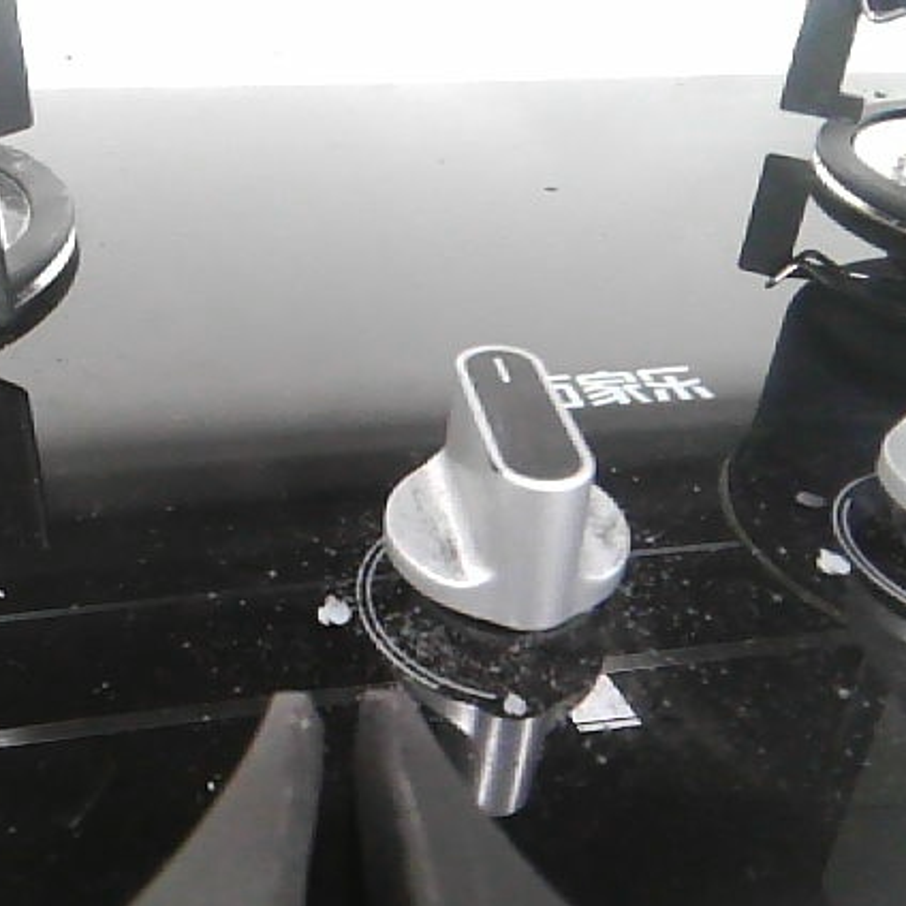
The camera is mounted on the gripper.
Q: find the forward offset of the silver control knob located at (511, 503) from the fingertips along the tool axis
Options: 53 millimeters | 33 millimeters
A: 53 millimeters
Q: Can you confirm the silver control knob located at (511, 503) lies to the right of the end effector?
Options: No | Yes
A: Yes
